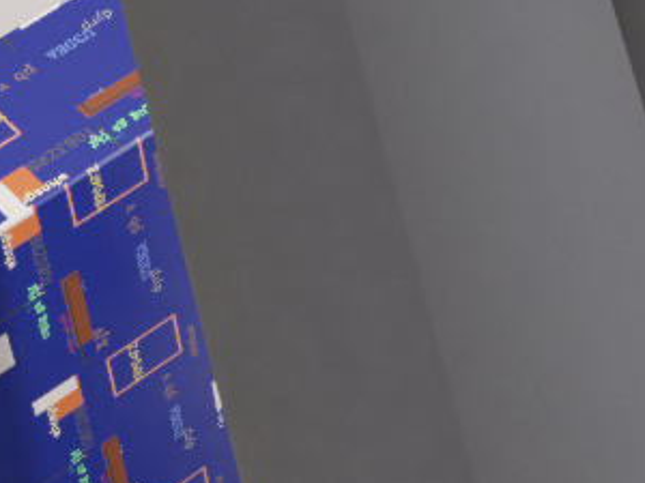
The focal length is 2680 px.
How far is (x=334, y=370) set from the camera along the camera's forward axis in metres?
0.344

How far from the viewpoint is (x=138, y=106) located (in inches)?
25.51

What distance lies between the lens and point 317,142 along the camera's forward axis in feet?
1.148

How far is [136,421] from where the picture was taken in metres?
0.709

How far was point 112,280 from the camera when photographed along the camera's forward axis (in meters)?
0.666

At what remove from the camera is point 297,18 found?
0.354 metres

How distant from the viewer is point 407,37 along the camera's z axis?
13.79 inches
